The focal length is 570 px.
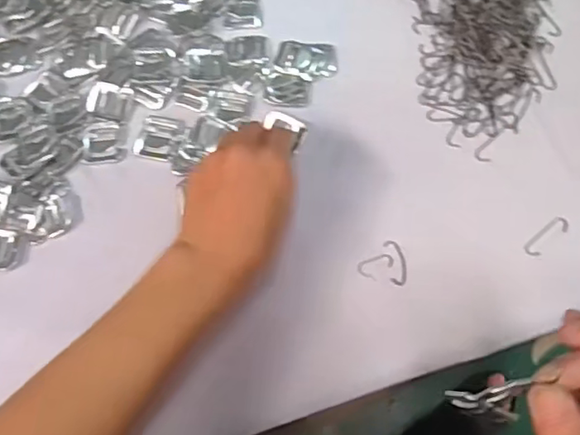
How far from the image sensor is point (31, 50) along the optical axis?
1.580 ft

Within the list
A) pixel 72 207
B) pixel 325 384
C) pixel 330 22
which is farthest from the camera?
pixel 330 22

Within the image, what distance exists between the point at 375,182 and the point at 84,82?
0.24 metres

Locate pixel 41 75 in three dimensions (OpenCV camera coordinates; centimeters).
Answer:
(-20.0, -11.4, 47.1)

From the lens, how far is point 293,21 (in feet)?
1.61

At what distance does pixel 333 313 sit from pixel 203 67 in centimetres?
22.5

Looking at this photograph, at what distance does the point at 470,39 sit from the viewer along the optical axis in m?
0.47

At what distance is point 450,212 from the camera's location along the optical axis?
1.400 ft

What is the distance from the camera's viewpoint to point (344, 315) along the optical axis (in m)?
0.40

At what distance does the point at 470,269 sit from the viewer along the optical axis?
409mm

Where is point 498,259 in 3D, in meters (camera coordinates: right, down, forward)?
(0.152, 0.030, 0.412)

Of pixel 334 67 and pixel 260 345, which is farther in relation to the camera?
pixel 334 67

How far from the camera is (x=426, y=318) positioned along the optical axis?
0.40 metres

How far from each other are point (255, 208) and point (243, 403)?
13.8cm

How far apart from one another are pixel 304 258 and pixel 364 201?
2.53 inches

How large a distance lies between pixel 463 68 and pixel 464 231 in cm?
14.1

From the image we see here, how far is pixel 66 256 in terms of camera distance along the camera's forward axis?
42.2 centimetres

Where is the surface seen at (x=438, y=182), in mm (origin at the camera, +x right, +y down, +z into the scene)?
(113, -27, 435)

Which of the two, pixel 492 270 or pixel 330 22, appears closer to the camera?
pixel 492 270

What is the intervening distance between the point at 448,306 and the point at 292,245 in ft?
0.39

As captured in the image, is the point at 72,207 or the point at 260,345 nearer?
the point at 260,345

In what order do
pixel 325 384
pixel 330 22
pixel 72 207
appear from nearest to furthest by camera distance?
pixel 325 384
pixel 72 207
pixel 330 22

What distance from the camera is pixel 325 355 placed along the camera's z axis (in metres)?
0.40
